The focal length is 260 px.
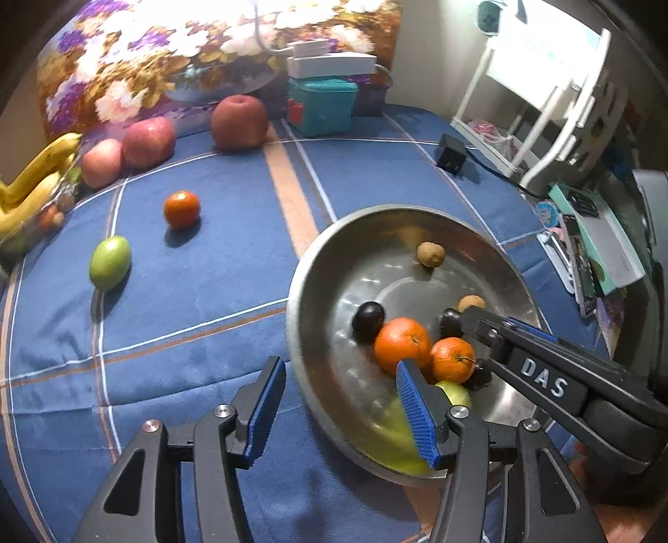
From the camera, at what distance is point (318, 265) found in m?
0.180

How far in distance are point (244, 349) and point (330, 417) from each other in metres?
0.078

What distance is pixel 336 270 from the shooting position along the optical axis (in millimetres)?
197

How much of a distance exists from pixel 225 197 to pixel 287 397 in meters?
0.198

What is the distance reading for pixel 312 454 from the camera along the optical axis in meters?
0.144

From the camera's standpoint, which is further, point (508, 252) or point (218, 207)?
point (508, 252)

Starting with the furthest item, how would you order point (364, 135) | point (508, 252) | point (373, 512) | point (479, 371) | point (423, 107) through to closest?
point (423, 107) > point (364, 135) > point (508, 252) > point (479, 371) > point (373, 512)

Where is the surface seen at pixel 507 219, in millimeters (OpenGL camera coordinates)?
(252, 111, -308)

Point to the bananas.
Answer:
[25,188]

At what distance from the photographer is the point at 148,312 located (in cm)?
16.4

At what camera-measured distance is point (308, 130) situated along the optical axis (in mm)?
297

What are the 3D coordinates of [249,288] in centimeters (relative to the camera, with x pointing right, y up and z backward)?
(-6.8, 0.4, -19.0)

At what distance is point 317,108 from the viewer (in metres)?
0.268

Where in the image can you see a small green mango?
(110, 262)

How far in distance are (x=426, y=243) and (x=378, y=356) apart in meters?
0.119

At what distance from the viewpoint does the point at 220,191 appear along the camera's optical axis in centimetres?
23.0

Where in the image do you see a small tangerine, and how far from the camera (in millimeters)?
(182, 209), 185 millimeters

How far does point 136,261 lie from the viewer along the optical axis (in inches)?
7.09

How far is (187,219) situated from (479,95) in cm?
74.1
